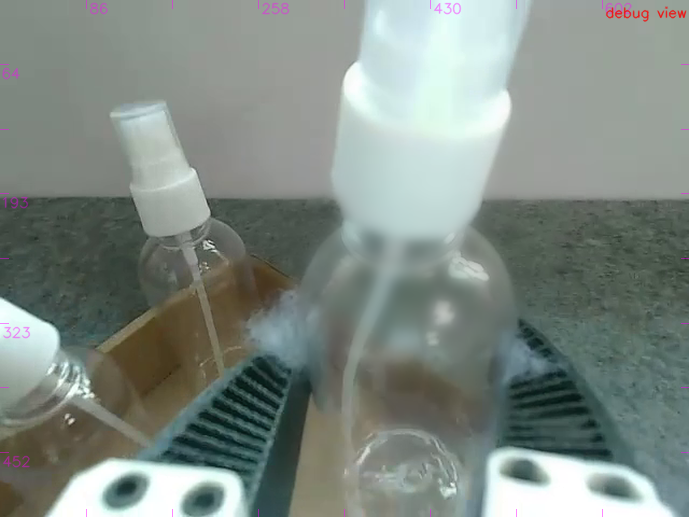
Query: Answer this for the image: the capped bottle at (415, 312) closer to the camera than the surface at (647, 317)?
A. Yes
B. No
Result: A
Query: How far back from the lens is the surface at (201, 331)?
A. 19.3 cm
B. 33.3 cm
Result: A
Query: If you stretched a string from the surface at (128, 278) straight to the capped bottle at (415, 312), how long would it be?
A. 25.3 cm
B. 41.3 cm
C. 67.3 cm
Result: A
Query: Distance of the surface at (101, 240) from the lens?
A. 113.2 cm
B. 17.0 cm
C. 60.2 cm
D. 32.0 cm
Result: D
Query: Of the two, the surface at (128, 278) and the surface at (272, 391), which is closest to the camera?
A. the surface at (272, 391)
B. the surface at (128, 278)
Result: A
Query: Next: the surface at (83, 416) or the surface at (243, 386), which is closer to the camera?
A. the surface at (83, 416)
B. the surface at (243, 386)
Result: B
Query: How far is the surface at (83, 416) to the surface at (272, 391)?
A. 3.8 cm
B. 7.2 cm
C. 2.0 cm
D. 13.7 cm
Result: B
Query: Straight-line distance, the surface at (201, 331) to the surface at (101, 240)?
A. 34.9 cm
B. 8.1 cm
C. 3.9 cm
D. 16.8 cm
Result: D
